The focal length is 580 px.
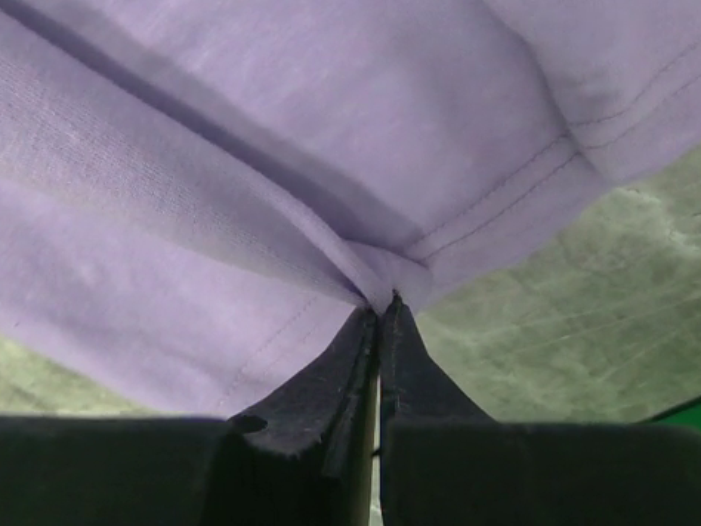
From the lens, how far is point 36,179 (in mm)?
134

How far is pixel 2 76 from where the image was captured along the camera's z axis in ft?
0.39

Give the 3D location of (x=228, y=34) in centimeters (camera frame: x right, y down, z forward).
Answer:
(-2.4, -4.6, 11.8)

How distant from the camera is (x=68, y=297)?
164 mm

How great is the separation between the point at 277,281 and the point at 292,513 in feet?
0.37

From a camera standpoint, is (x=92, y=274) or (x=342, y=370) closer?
(x=342, y=370)

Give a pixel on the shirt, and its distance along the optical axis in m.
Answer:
(216, 84), 0.125 m

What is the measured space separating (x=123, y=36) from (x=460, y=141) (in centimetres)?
7.5

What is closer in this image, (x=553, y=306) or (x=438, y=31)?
(x=438, y=31)

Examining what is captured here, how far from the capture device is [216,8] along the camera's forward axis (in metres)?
0.11

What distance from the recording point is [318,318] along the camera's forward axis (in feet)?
0.57

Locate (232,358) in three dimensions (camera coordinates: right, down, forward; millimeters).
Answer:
(-36, 29, 184)

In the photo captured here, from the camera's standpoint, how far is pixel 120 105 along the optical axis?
125 millimetres

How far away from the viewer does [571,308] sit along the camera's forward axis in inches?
6.92

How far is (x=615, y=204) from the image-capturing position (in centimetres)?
14.8

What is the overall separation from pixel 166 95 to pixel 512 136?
0.258 feet

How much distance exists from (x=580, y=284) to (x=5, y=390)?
18.0 centimetres

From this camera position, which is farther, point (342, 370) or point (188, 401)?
point (188, 401)
